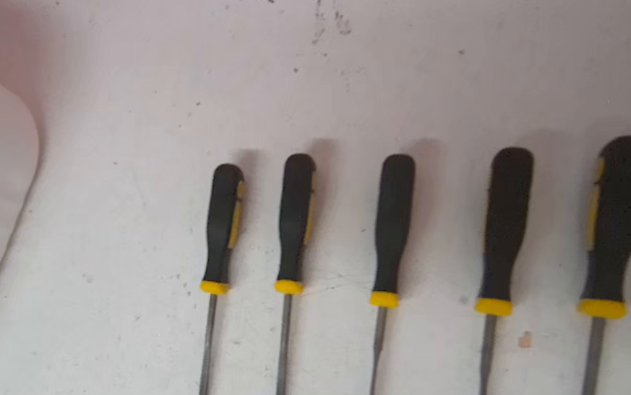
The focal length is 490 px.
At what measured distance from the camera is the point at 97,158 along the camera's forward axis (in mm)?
289

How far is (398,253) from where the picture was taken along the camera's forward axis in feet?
0.734

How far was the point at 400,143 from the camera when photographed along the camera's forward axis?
0.251 meters

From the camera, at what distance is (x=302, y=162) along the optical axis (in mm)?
242

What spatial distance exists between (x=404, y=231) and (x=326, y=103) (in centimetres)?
7.8

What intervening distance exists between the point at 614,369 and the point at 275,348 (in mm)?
136

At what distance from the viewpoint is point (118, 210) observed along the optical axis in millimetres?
278

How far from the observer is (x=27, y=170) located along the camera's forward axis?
28.5 cm

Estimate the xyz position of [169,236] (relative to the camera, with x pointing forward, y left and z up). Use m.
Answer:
(0.266, 0.084, -0.020)

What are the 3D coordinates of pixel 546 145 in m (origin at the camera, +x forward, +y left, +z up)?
(0.237, -0.092, 0.017)

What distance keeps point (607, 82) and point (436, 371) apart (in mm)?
129

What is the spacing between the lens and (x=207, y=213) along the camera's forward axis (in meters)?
0.265

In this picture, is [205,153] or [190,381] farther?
[205,153]

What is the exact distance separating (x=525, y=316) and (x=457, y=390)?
39mm

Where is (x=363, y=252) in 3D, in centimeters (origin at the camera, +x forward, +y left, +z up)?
(24.2, -2.0, -2.5)

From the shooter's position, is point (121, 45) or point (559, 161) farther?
point (121, 45)

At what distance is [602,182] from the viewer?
0.216 m

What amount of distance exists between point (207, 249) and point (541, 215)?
15.4 cm

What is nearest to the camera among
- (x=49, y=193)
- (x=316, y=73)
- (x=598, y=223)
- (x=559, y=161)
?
(x=598, y=223)

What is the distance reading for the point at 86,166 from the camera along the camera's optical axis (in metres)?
0.290

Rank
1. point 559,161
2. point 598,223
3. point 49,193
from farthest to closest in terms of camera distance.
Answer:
1. point 49,193
2. point 559,161
3. point 598,223

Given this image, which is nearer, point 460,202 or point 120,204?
point 460,202

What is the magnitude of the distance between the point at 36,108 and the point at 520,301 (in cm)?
30.1
